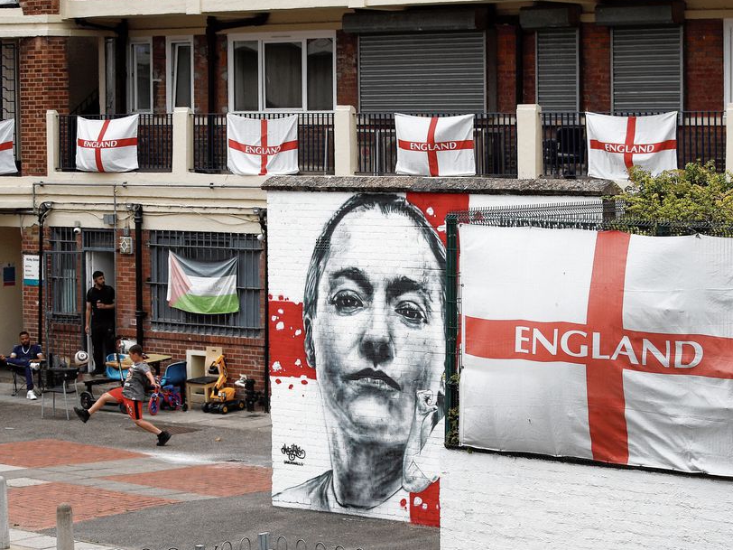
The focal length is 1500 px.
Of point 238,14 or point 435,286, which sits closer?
point 435,286

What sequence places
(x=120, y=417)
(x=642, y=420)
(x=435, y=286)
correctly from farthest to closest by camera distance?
(x=120, y=417)
(x=435, y=286)
(x=642, y=420)

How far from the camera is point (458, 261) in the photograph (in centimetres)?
1217

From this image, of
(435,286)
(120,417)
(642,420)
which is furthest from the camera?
(120,417)

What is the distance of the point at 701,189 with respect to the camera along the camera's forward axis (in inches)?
546

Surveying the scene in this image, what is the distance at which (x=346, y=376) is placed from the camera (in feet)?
54.4

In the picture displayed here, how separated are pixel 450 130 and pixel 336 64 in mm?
3786

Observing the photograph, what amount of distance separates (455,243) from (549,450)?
1.89 metres

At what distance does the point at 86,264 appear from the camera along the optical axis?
2904 cm

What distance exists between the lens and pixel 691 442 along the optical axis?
1092 cm

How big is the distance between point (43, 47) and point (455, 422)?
62.3 ft

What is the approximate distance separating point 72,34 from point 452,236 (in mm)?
18400

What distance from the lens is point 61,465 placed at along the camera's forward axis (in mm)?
21492

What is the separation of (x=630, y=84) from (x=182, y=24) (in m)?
8.90

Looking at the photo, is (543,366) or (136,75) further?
(136,75)

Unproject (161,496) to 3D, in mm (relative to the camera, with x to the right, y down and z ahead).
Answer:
(-2622, 2824, 19170)

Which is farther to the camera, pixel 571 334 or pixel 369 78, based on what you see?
pixel 369 78

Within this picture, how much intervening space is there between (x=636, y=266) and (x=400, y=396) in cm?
555

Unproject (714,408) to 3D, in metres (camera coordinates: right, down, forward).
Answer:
(2.53, 0.97, 10.87)

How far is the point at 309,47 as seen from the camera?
28192mm

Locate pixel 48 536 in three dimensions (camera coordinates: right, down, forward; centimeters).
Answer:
(-363, 299, 1715)

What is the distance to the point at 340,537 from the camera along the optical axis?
53.9 feet

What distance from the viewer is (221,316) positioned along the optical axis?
2710 centimetres
